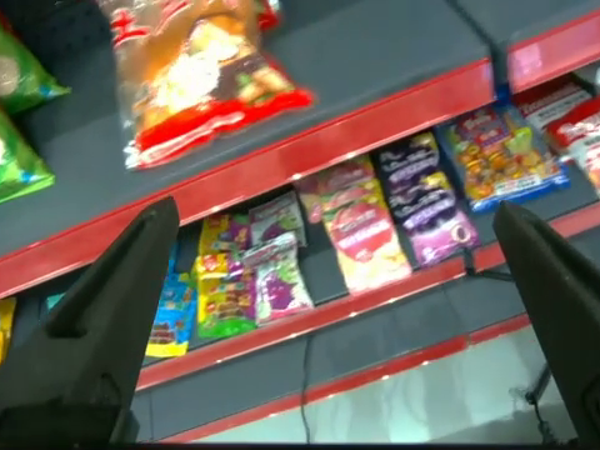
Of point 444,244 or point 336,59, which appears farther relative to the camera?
point 444,244

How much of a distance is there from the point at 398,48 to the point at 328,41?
7.5 cm

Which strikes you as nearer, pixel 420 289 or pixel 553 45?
pixel 553 45

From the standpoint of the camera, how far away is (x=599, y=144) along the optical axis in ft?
2.291

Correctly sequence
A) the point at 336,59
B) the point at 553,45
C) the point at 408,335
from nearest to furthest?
the point at 553,45, the point at 336,59, the point at 408,335

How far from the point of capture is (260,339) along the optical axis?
2.481 ft

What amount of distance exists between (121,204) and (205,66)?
15.0cm

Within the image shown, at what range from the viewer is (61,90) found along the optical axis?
1.744ft

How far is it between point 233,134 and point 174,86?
0.066 m

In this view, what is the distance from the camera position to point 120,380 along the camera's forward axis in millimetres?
87

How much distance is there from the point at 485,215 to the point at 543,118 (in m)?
0.221

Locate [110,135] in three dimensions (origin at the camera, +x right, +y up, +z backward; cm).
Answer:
(-20.6, 9.7, -45.9)

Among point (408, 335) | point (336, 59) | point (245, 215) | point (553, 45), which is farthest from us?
point (408, 335)

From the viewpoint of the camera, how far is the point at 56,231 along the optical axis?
1.336 ft

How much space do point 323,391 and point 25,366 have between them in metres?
1.059

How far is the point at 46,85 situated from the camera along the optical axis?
20.63 inches

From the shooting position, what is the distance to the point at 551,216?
0.689m

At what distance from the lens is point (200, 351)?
2.512 feet

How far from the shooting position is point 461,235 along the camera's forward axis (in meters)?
0.705

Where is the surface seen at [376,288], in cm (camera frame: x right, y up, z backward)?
(13.3, -11.0, -72.0)

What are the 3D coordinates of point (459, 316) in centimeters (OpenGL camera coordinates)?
(39.7, -23.0, -102.8)

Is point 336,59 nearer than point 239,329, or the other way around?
point 336,59

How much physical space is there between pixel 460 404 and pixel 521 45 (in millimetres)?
923
